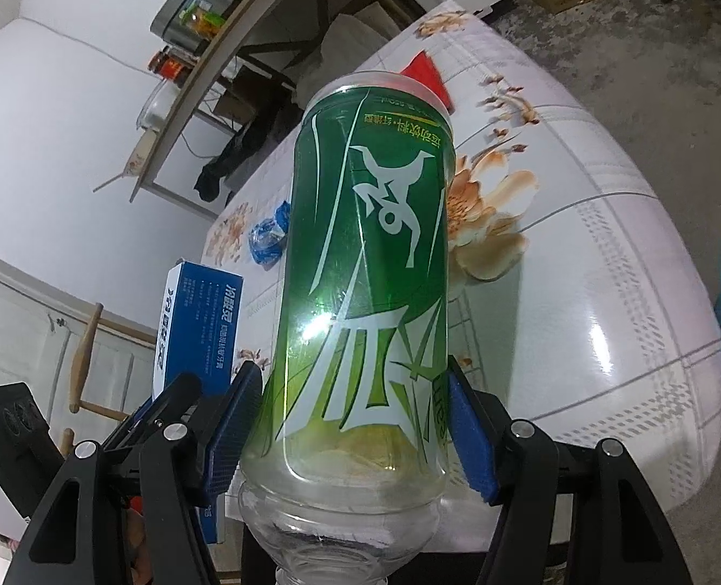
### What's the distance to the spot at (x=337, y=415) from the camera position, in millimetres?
About 87 millimetres.

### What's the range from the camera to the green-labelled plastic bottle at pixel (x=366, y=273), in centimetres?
About 9.7 centimetres.

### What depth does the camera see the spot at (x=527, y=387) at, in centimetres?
About 13.9 centimetres.

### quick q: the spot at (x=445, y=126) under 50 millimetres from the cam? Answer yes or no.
No.

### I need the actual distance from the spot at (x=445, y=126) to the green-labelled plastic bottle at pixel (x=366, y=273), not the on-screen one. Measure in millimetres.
About 75 millimetres.

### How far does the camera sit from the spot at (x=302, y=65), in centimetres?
About 113.9 centimetres.

